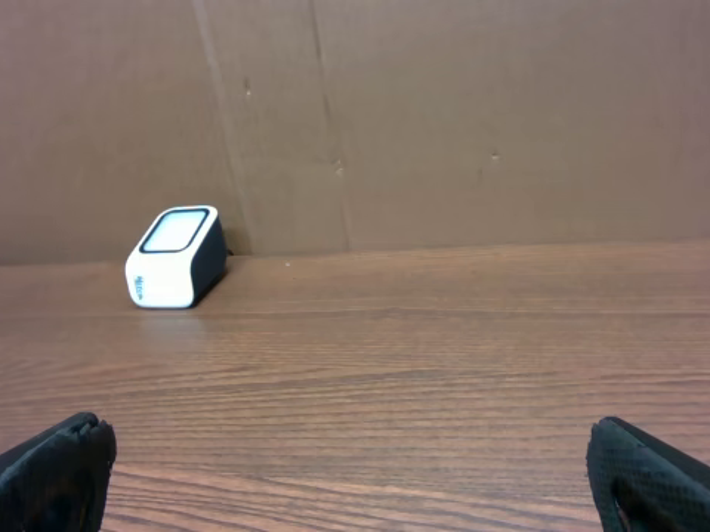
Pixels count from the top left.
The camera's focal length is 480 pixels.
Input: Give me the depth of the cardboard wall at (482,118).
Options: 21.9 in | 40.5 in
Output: 21.9 in
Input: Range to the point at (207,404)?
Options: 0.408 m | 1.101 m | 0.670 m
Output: 0.408 m
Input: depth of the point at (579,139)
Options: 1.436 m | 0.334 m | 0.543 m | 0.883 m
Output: 0.543 m
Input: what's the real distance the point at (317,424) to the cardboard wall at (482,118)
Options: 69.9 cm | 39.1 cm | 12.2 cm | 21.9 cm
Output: 39.1 cm
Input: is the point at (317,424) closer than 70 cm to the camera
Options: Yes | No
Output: Yes
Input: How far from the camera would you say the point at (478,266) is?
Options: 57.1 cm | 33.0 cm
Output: 57.1 cm
